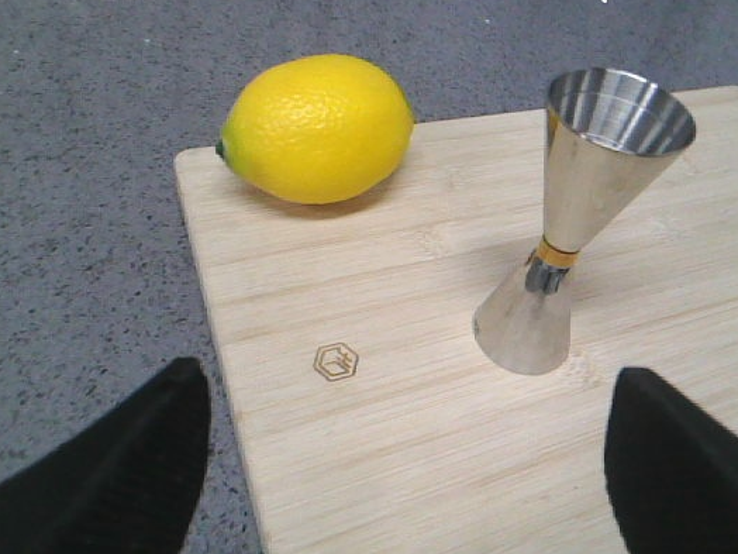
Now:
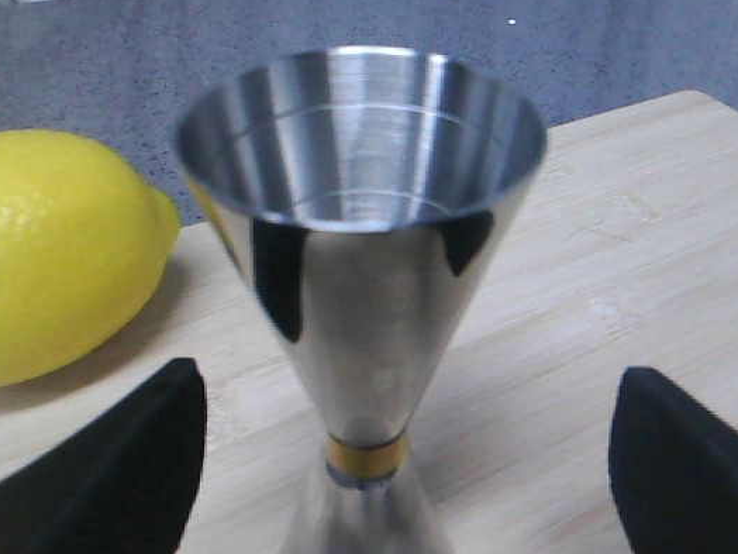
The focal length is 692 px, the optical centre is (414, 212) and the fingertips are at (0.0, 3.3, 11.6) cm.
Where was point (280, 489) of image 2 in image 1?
[470, 285]
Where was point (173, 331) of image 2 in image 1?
[397, 191]
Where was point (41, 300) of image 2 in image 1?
[362, 159]
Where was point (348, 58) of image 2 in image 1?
[614, 74]
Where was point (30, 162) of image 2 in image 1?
[364, 79]
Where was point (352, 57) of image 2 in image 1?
[616, 74]
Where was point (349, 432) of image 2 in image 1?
[562, 241]
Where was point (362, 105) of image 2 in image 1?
[612, 96]
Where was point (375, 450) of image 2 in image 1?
[566, 254]
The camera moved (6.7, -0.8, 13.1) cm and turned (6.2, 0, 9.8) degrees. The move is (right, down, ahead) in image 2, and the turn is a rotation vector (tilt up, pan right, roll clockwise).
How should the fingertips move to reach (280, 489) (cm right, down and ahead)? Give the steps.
In image 1: (470, 285)
Lens distortion: small
With the camera's turn undone = (470, 285) rotated by (-6.2, 0, -9.8) degrees = (489, 351)
Disparity in x = 489 - 280 = 209 px
Pixels from centre = 489 - 414 = 75 px
Depth = (focal length * move right - pixels from centre * move ahead) / disparity = (692 * 6.7 - 75 * 13.1) / 209 = (4636.4 - 982.5) / 209 = 3653.9 / 209 = 17.5 cm
Right of the camera = (x - centre x) * depth / focal length = (280 - 414) * 17.5 / 692 = -3.4 cm
Down from the camera = (y - centre y) * depth / focal length = (489 - 212) * 17.5 / 692 = 7.0 cm
From the fingertips = (right, down, depth) - fingertips = (-3.4, 7.0, 17.5) - (0.0, 3.3, 11.6) = (-3.4, 3.7, 5.9) cm
Would closing now pinch that exact spot? no
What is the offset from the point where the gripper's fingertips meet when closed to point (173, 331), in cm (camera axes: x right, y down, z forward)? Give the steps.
In image 1: (397, 191)
Lens distortion: small
With the camera's turn undone = (397, 191) rotated by (-6.2, 0, -9.8) degrees = (400, 269)
Disparity in x = 400 - 173 = 227 px
Pixels from centre = 400 - 414 = -14 px
Depth = (focal length * move right - pixels from centre * move ahead) / disparity = (692 * 6.7 - (-14) * 13.1) / 227 = (4636.4 - (-183.4)) / 227 = 4819.8 / 227 = 21.2 cm
Right of the camera = (x - centre x) * depth / focal length = (173 - 414) * 21.2 / 692 = -7.4 cm
Down from the camera = (y - centre y) * depth / focal length = (331 - 212) * 21.2 / 692 = 3.6 cm
From the fingertips = (right, down, depth) - fingertips = (-7.4, 3.6, 21.2) - (0.0, 3.3, 11.6) = (-7.4, 0.3, 9.6) cm
Would closing now pinch that exact spot? no
